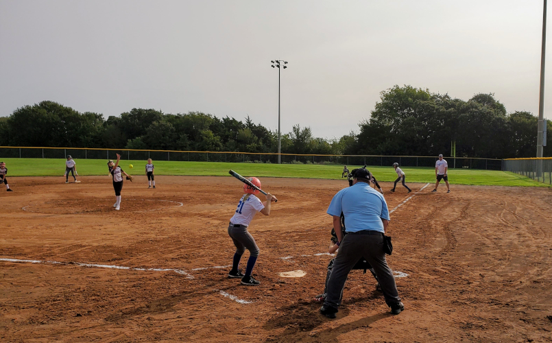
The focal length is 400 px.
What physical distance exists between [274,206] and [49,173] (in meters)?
29.9

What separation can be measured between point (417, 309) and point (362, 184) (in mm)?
2147

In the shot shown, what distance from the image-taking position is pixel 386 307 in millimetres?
6316

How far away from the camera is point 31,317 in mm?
5785

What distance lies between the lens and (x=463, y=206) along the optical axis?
18.6 m

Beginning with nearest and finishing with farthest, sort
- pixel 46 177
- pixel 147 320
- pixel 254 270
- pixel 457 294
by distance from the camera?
pixel 147 320 → pixel 457 294 → pixel 254 270 → pixel 46 177

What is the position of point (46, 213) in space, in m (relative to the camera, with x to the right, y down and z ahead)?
(-9.02, 1.66, 15.73)

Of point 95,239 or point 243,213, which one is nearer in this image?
point 243,213

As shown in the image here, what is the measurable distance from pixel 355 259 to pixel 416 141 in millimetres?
78120

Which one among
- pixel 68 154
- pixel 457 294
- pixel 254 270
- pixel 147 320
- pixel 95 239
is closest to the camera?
pixel 147 320

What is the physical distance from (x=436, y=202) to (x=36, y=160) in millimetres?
50398

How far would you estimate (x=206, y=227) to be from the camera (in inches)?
520

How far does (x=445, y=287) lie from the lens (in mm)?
7293

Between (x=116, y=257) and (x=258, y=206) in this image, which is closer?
(x=258, y=206)

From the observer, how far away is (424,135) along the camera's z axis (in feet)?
261

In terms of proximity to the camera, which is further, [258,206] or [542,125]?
[542,125]

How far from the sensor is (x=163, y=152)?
2409 inches

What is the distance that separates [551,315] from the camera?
5898 millimetres

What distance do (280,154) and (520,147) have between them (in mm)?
44698

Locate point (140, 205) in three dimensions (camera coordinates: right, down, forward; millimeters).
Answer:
(-6196, 1557, 18312)

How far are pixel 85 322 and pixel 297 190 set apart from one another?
21133mm

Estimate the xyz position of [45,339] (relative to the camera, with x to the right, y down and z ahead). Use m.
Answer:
(-2.95, 2.14, 5.11)

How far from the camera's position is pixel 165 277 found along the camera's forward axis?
7.82 meters
